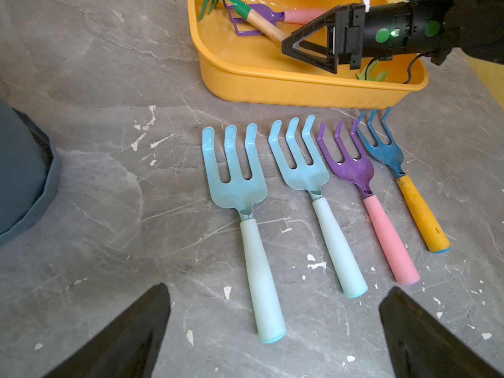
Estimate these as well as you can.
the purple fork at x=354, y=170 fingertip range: 25.2 cm
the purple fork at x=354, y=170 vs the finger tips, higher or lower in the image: higher
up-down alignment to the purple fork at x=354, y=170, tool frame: down: 5.1 cm
